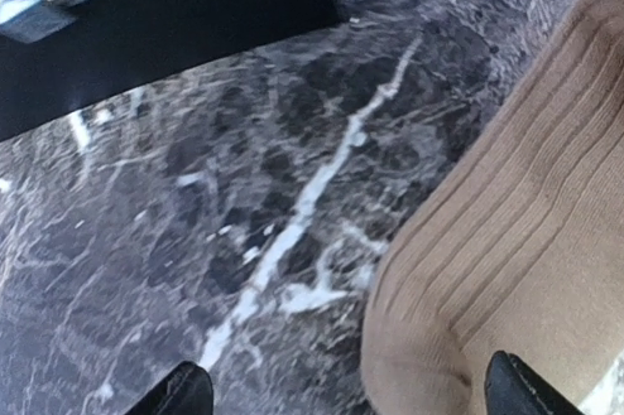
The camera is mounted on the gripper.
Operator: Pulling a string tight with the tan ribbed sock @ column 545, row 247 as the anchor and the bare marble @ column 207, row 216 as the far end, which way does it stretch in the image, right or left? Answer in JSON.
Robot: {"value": "left"}
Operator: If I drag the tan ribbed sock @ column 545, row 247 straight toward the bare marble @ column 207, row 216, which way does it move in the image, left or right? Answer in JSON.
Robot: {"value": "left"}
